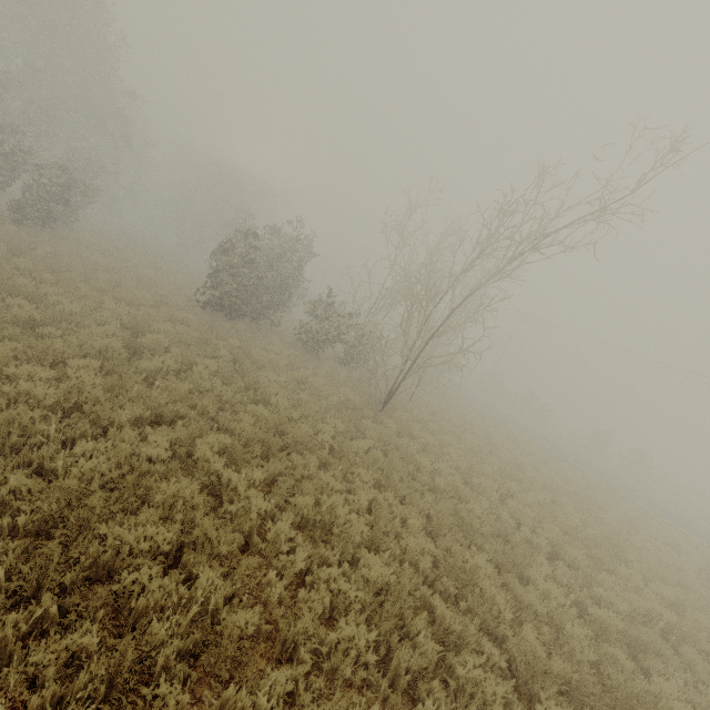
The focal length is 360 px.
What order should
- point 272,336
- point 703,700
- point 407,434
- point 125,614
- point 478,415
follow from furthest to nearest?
1. point 478,415
2. point 272,336
3. point 407,434
4. point 703,700
5. point 125,614

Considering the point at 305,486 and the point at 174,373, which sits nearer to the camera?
the point at 305,486

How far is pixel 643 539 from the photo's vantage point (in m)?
14.0

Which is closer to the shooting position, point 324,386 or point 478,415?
point 324,386

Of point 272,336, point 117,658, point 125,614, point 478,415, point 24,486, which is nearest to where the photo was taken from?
point 117,658

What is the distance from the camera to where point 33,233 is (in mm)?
18141

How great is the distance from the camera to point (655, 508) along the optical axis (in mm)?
21047

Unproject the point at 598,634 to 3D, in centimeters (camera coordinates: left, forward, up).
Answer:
(-472, 688, -541)

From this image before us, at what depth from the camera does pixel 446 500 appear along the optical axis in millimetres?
8906

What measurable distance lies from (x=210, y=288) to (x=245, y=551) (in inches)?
640

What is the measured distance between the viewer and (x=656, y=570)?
10.7 m

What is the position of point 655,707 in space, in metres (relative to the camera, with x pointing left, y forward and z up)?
(-4.60, 5.44, -5.40)

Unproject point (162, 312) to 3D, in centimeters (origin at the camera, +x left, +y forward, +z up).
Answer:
(781, 1440, 173)

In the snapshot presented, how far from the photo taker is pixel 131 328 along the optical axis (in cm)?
1120

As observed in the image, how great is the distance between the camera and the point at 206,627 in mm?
3607

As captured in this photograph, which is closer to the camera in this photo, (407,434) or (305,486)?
(305,486)

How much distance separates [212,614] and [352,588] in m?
1.78

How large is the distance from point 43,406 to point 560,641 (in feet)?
31.6

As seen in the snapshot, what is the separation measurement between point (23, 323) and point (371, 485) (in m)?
8.93

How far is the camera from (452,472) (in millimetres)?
11758

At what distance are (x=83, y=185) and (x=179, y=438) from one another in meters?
24.8

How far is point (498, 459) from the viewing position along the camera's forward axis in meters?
15.5
